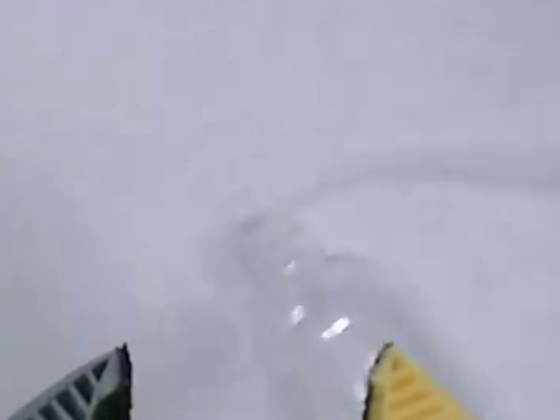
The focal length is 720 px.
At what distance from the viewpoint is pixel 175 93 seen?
199 mm

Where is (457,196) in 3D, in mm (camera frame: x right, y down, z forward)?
(41, -3, 177)

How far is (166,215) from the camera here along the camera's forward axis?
200mm

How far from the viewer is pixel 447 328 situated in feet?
0.60

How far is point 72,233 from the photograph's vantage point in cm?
21.2

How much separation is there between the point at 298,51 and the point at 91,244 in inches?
3.19

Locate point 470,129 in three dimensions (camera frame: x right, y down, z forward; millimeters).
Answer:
(43, -18, 175)

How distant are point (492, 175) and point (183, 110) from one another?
8.0 cm

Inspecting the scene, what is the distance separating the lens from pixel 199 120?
0.644ft

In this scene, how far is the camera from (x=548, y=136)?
173 mm

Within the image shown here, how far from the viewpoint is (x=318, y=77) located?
0.18m

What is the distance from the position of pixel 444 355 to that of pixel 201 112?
0.09m

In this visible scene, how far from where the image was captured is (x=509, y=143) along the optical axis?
0.17 m

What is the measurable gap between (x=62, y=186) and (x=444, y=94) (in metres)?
0.11

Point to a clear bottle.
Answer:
(304, 296)
